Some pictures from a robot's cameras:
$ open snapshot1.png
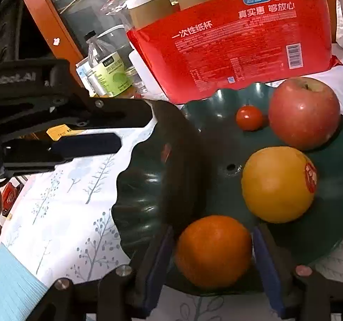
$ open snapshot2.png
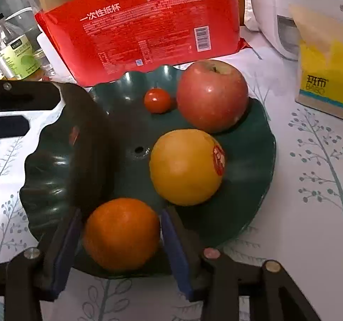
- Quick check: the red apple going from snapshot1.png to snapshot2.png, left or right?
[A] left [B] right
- [A]
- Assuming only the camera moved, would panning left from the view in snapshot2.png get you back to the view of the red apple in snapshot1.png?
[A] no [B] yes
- [B]
